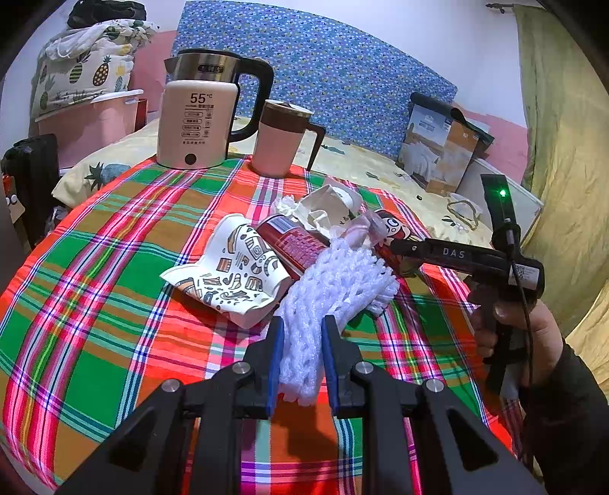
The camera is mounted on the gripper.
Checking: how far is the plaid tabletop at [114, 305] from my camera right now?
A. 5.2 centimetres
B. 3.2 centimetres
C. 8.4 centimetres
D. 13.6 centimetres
D.

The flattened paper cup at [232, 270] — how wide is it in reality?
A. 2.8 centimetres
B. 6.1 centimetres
B.

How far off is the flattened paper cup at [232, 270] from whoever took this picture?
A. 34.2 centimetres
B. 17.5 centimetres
B.

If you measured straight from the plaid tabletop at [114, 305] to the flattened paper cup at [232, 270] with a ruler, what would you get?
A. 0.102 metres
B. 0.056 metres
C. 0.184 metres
A.

